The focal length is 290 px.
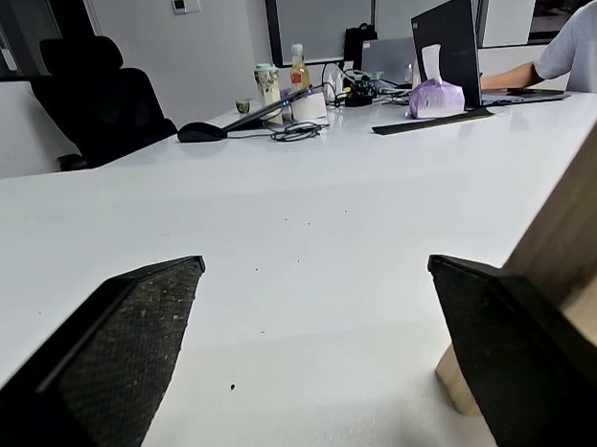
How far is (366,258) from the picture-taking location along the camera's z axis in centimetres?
18.8

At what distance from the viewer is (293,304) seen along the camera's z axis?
0.156m

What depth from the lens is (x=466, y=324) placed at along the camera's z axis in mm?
73

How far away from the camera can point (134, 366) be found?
0.209 ft

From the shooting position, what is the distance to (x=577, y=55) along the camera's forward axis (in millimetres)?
873

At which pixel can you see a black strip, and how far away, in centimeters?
[433,119], 59.0 centimeters

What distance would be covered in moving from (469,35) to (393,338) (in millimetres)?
785

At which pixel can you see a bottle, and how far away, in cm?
[298,66], 93.1 cm

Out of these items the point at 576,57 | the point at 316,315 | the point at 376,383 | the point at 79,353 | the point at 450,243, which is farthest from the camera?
the point at 576,57

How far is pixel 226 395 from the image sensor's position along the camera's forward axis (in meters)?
0.113

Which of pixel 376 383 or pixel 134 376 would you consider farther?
pixel 376 383

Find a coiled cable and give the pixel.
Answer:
[295,130]

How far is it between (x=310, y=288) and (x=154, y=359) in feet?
0.343

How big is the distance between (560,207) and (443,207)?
188 mm

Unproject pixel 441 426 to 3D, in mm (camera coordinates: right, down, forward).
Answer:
(50, 71, 96)

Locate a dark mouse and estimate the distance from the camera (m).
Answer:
(201, 133), 0.614 m

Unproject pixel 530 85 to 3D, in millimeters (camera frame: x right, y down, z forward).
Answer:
(783, -465, 988)

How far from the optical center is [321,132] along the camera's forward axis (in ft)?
1.964

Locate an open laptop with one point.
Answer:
(456,38)

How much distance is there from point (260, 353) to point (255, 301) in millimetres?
36

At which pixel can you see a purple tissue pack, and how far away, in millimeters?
(435, 96), 604 millimeters

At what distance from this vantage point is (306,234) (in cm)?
22.5

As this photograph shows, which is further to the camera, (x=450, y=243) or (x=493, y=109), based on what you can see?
(x=493, y=109)
